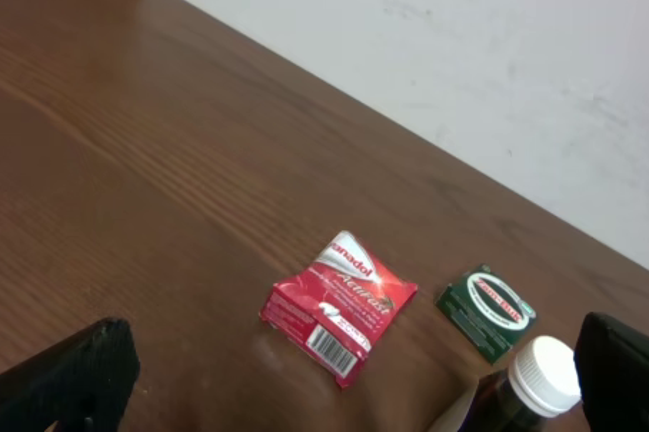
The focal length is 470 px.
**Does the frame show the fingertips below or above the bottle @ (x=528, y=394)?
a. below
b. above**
b. above

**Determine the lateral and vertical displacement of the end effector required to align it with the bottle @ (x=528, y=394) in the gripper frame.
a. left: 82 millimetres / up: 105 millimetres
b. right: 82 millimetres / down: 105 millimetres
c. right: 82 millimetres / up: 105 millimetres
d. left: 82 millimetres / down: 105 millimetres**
b. right: 82 millimetres / down: 105 millimetres

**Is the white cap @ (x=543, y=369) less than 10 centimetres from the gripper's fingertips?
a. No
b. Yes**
a. No

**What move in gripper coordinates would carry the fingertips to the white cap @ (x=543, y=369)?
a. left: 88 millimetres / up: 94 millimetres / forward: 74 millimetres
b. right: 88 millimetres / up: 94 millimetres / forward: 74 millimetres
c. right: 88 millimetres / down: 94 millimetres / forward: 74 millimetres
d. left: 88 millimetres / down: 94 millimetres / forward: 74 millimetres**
c. right: 88 millimetres / down: 94 millimetres / forward: 74 millimetres

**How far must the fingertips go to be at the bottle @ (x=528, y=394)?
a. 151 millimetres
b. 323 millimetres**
a. 151 millimetres

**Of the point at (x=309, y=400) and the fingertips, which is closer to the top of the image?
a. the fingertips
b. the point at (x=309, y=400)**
a. the fingertips

